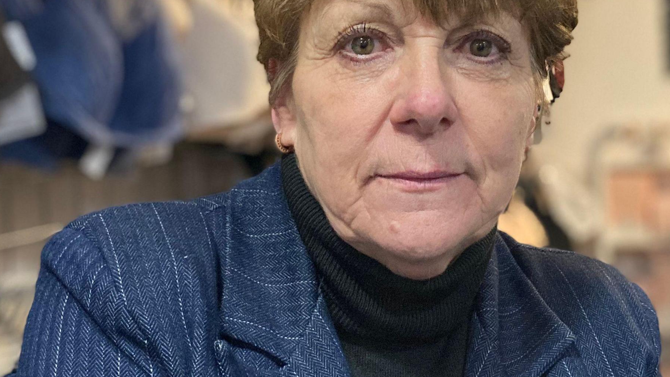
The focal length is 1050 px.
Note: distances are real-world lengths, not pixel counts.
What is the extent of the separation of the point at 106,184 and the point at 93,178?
0.06 metres

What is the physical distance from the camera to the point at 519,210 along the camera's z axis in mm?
3023

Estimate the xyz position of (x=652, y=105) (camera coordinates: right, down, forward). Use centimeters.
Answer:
(156, -41, 503)

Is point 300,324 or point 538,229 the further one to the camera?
point 538,229

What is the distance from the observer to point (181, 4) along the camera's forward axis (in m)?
2.34

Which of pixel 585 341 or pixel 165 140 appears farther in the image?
pixel 165 140

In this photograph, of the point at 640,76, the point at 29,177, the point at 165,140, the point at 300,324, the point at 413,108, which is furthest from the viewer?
the point at 640,76

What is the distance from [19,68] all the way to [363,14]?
3.85ft

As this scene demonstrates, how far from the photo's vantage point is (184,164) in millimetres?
3263

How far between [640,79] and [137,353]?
4.58 meters

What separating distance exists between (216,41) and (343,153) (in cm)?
155

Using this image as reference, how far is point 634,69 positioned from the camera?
200 inches

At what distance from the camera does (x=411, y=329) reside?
933 millimetres

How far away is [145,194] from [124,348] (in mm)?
2355

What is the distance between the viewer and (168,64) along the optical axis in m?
2.21

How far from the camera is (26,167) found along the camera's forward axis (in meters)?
2.50

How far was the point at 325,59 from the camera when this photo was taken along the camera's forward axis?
0.83 metres

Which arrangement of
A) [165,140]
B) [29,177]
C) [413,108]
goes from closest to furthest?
[413,108]
[165,140]
[29,177]

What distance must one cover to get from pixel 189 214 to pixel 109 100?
1170 mm

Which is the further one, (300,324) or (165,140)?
(165,140)

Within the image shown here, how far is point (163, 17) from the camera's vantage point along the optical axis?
2216 mm

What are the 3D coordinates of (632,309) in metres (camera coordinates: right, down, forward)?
(0.30, 0.12, 1.02)

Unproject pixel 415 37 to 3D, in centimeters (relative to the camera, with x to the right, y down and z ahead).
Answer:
(6, -12, 80)
